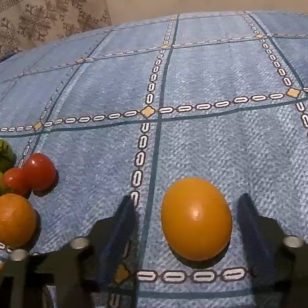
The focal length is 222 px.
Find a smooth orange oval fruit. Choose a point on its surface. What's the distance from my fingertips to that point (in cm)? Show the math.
Where the fingertips would meet: pixel (188, 204), depth: about 12.9 cm
Smooth orange oval fruit: pixel (196, 218), depth: about 9.6 cm
Forward = object depth - fingertip depth = 9.6 - 12.9 = -3.3 cm
Right of the fingertips: about 0.4 cm
Down from the fingertips: about -0.2 cm
Straight-line distance = sqrt(forward^2 + right^2 + down^2) = sqrt((-3.3)^2 + 0.4^2 + (-0.2)^2) = 3.3 cm
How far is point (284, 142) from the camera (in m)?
0.146
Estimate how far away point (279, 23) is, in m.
0.289
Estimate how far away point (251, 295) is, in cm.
9.1
